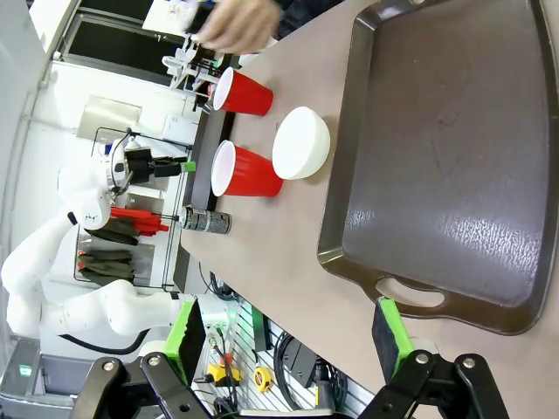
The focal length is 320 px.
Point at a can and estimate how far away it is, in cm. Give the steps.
Location: (196, 220)
Opposite edges: (179, 217), (230, 224)
Size in the image = √((230 - 179)² + (224 - 217)²) = 51 px
Physical size ≈ 12.0 cm
Distance from the camera = focal length · physical size / size in the image = 320 · 12.0 / 51 = 75.3 cm
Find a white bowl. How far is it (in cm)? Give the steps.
Location: (301, 143)
Opposite edges: (301, 106), (301, 178)
Size in the image = 178 - 106 = 72 px
Physical size ≈ 10.8 cm
Distance from the camera = focal length · physical size / size in the image = 320 · 10.8 / 72 = 48.0 cm
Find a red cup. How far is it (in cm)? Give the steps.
Location: (241, 174)
Opposite edges: (246, 195), (247, 150)
Size in the image = √((247 - 246)² + (195 - 150)²) = 45 px
Physical size ≈ 7.7 cm
Distance from the camera = focal length · physical size / size in the image = 320 · 7.7 / 45 = 54.8 cm
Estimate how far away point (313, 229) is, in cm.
47.1
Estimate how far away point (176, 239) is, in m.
3.908
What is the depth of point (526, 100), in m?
0.215
